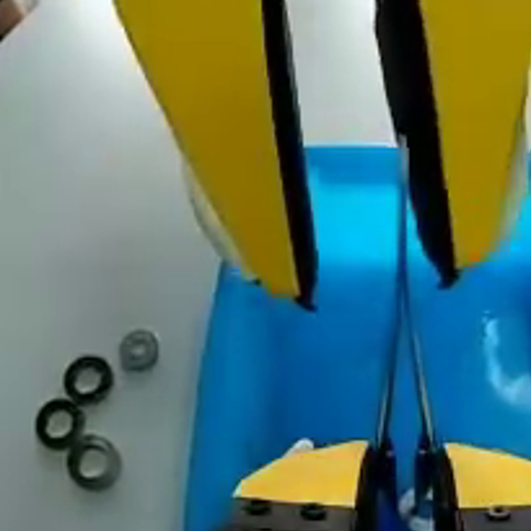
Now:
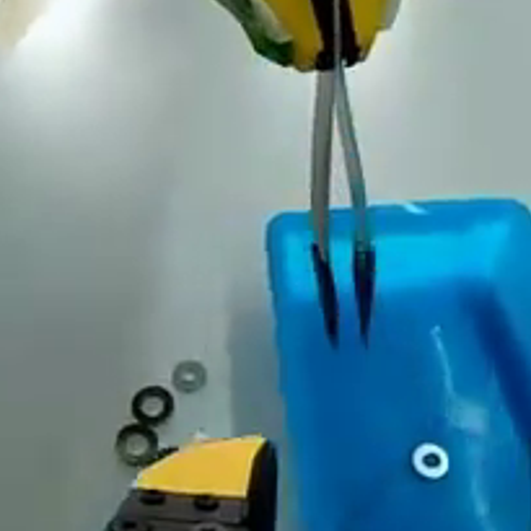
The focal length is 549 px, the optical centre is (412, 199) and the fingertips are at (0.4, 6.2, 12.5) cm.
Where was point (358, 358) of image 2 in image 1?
[373, 341]
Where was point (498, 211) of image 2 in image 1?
out of view
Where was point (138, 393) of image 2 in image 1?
[73, 364]
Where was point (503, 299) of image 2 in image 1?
out of view
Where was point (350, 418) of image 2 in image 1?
[347, 411]
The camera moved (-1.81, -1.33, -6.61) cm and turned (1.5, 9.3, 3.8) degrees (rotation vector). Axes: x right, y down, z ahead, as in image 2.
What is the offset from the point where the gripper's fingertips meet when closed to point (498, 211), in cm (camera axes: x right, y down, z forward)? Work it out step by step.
Same point in image 1: out of view, so can't triangulate
Depth by eye ≈ 25.7 cm
Right of the camera = (x − centre x) × depth / focal length = (498 − 412) × 25.7 / 549 = 4.0 cm
Down from the camera = (y − centre y) × depth / focal length = (211 − 199) × 25.7 / 549 = 0.6 cm
Offset = (right, down, depth) − fingertips = (4.0, 0.6, 25.7) − (0.4, 6.2, 12.5) = (3.6, -5.6, 13.2) cm
Between the fingers? no
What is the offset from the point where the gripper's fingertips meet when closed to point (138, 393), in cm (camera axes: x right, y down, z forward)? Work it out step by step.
Same point in image 1: (73, 364)
Lens distortion: noticeable, but triangulation still works here
Without the rotation = (73, 364) rotated by (-1.5, -9.3, -3.8) degrees = (-55, 430)
Parallax in x = -55 − 138 = -193 px
Pixels from centre = -55 − 412 = -467 px
Depth = (focal length × move right − pixels from centre × move ahead) / parallax = (549 × (-1.81) − (-467) × (-6.61)) / (-193) = (-993.69 − 3086.87) / (-193) = -4080.56 / (-193) = 21.1 cm
Right of the camera ≈ -12.1 cm
Down from the camera ≈ 8.6 cm
Offset = (right, down, depth) − fingertips = (-12.1, 8.6, 21.1) − (0.4, 6.2, 12.5) = (-12.5, 2.4, 8.6) cm
Between the fingers? no
